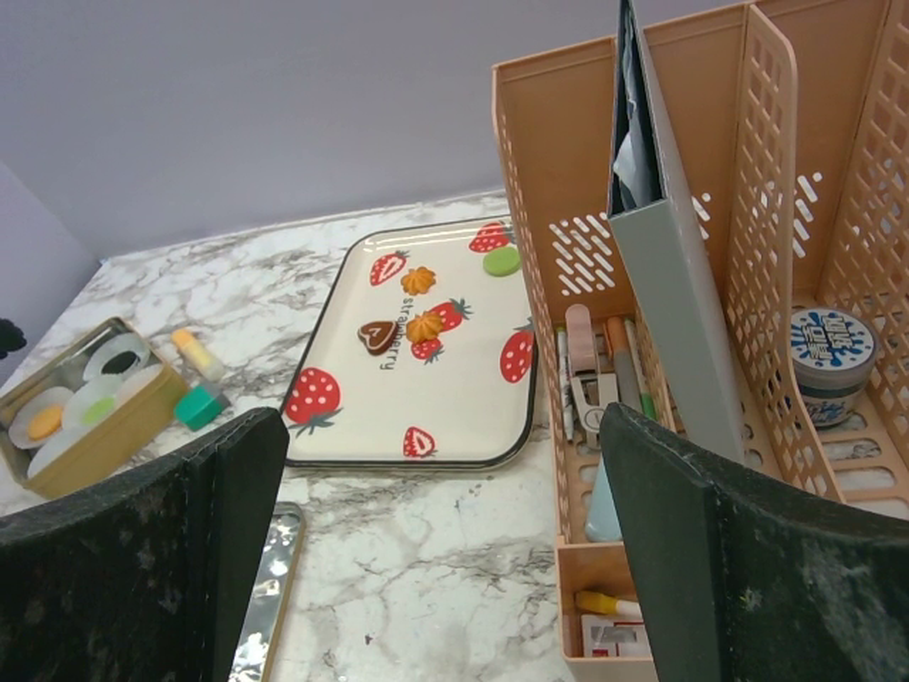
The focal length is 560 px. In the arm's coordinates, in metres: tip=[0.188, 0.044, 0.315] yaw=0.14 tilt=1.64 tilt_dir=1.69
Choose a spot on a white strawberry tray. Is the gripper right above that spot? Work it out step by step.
White strawberry tray: at (443, 404)
Spot straight below the gripper: (557, 652)
Gap right in the picture: about -0.091 m
Gap up in the picture: about 0.249 m
Picture right, in the arm's axes = (cos(yaw), sin(yaw)) = (cos(0.14), sin(0.14)) = (0.990, 0.140)
Picture up, in the arm's axes = (-sin(yaw), cos(yaw)) = (-0.140, 0.990)
Move = gap right * picture right + gap up * picture up = -0.091 * (0.990, 0.140) + 0.249 * (-0.140, 0.990) = (-0.125, 0.234) m
New position = tip + move = (0.188, 0.044) + (-0.125, 0.234) = (0.063, 0.278) m
Length of the move = sqrt((-0.125)^2 + 0.234^2) = 0.265 m
Lined up (within 0.02 m)? 0.265 >= 0.02, so no
